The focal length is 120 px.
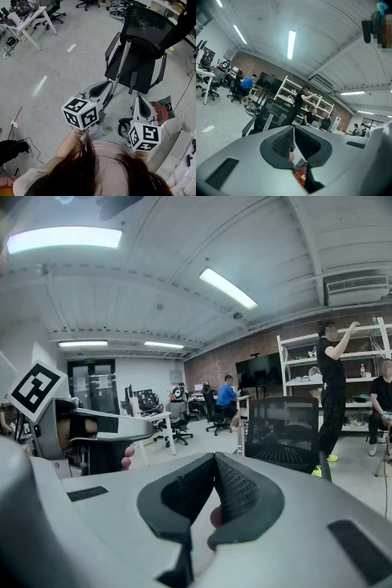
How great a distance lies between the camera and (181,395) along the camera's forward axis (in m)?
2.777

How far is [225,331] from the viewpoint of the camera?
3.944 m

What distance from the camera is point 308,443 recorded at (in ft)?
1.730

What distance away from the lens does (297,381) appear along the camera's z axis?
1.933 m

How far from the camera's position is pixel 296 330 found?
225.6cm

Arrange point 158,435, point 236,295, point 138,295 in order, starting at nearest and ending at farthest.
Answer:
point 236,295 → point 138,295 → point 158,435

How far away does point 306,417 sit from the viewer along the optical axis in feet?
1.898

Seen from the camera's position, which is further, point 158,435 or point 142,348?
point 142,348

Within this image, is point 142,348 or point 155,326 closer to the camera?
point 155,326

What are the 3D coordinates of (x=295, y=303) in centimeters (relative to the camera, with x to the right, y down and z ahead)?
(236.6, -225.0, 204.0)

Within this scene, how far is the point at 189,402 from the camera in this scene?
4.361 m

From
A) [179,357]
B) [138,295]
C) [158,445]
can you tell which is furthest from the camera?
[179,357]

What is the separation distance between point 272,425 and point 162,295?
9.303 feet

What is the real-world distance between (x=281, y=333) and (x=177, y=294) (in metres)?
2.696

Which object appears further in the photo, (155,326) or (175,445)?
(155,326)

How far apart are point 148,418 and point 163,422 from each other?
2.548 feet

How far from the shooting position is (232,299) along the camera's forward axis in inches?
88.82

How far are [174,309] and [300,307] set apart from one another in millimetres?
3214

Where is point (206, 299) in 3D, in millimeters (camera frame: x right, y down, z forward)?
(175, -1991, 2284)

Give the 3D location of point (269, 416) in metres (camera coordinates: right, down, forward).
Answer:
(0.528, 0.179, 0.774)

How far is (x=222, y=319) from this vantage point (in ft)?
10.343

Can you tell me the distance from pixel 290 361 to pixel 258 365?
0.875 metres

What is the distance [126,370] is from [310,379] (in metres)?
6.303
